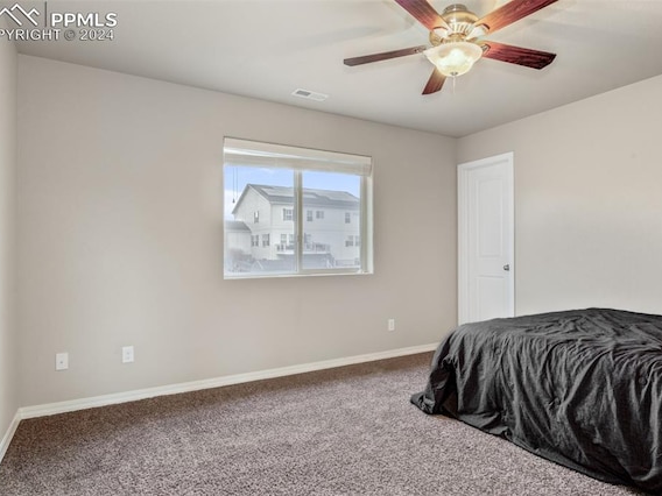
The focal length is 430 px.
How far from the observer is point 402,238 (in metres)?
4.46

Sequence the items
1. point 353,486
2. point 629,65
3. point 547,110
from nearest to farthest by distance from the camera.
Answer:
point 353,486 < point 629,65 < point 547,110

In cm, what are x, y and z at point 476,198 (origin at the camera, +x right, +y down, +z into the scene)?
(161, -55, 469)

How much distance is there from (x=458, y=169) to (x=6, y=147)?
4.07 m

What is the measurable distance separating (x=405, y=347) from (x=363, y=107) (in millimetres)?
2438

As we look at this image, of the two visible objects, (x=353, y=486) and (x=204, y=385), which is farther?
(x=204, y=385)

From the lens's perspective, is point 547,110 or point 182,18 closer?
point 182,18

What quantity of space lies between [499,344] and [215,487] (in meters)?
1.69

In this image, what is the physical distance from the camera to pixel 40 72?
292cm

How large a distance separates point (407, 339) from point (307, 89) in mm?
2662

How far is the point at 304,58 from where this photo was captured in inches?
114

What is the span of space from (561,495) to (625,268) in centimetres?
222

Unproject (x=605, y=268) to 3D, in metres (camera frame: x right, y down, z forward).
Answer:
(2.28, 0.17, 3.47)

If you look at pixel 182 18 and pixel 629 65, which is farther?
pixel 629 65

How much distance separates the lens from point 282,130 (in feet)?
12.5

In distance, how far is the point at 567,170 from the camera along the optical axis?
378 cm

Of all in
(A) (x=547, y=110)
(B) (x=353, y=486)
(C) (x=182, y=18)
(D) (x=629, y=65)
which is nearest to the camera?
(B) (x=353, y=486)

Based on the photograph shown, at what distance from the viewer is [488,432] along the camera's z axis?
245cm

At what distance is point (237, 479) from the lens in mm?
2022

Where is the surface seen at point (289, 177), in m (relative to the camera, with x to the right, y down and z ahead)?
(-0.37, -0.64, 3.90)

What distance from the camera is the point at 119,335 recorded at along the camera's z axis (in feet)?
10.3

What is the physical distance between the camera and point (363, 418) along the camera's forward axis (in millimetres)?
2710

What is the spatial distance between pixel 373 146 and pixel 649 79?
230 cm
